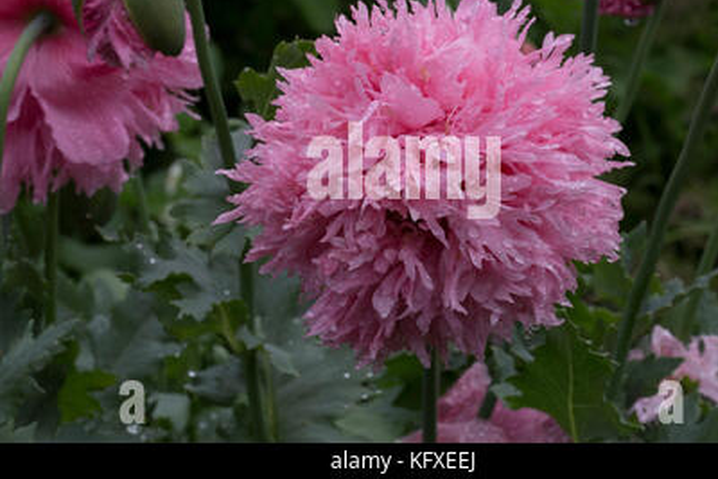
[request] Please give distance of the pink flower in background at x=435, y=239 from the poppy stem at x=51, y=255. Use cm. Format: JSON
[reply] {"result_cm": 17.2}
[request] Verify: the green leaf at x=315, y=370 has smaller depth from the camera than the spot at pixel x=455, y=217. Format: JSON
[reply] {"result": false}
[request] Which is farther out, the spot at pixel x=525, y=289 or the green stem at x=255, y=365? Format: JSON
[reply] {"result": "green stem at x=255, y=365"}
